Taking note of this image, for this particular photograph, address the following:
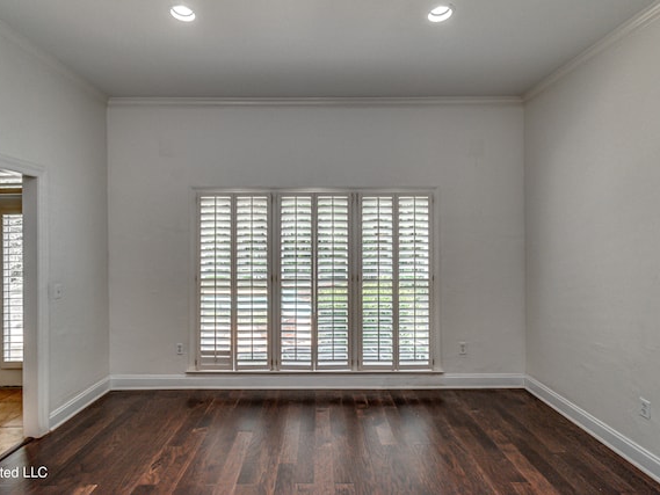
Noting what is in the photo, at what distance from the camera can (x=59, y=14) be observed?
8.04 ft

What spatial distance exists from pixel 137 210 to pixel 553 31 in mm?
3843

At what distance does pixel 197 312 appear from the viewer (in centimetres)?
389

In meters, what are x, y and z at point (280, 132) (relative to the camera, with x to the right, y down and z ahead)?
(-0.51, -1.16, 3.94)

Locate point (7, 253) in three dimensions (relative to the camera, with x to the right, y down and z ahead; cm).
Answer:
(-319, 6, 378)

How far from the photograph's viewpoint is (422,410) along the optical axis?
346 cm

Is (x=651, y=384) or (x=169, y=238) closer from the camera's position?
(x=651, y=384)

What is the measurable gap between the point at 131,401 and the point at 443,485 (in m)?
2.81

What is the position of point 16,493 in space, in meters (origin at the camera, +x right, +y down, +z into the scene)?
(-1.86, 1.46, 2.26)

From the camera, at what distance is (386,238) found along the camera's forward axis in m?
3.92

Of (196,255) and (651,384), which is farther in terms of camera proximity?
(196,255)

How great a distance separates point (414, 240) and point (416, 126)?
1.15 meters

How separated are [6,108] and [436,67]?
127 inches

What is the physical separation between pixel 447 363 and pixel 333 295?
1340mm

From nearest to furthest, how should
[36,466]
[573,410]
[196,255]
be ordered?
[36,466] < [573,410] < [196,255]

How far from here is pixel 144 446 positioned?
9.20 feet

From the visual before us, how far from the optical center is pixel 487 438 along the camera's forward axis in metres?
2.97

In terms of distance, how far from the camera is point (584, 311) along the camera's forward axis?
320 cm

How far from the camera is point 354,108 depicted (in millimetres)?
3960

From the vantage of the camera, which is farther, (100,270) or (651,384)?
(100,270)

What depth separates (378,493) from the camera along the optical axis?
90.5 inches

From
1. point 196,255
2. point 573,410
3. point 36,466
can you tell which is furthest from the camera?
point 196,255

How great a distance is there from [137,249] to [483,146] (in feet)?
12.0
